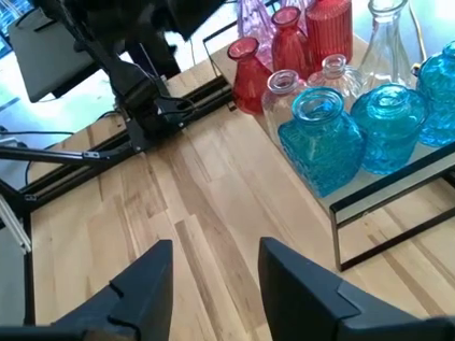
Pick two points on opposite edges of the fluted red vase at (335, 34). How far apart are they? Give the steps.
Actual size ≈ 5.9 cm
Edge pixels: (309, 35), (351, 34)
Size in pixels = √((351 - 309)² + (35 - 34)²) = 42 px
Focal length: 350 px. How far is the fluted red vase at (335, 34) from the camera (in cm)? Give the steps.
Distance from the camera = focal length · actual size / size in pixels = 350 · 5.9 / 42 = 49.2 cm
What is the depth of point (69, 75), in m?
0.990
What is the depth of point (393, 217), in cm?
51.3
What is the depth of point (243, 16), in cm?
53.4
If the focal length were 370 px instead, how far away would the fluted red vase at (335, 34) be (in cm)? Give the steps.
Distance from the camera = focal length · actual size / size in pixels = 370 · 5.9 / 42 = 52.0 cm
